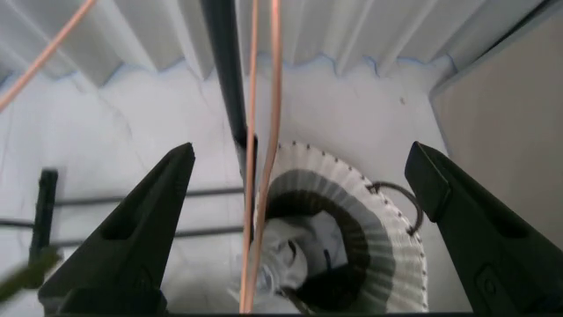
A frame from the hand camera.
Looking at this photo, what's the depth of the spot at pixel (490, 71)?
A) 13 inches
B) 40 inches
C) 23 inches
B
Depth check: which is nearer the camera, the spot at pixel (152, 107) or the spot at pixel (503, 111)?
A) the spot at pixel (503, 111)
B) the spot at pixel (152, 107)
A
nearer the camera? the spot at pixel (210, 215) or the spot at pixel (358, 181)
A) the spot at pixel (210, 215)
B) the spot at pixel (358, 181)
B
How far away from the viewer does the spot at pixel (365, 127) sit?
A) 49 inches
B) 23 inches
A
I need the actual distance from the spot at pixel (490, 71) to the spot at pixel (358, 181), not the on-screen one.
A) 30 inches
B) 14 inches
A
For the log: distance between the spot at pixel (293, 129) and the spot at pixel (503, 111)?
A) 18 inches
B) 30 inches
B
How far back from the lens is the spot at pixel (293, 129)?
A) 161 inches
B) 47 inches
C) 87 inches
B
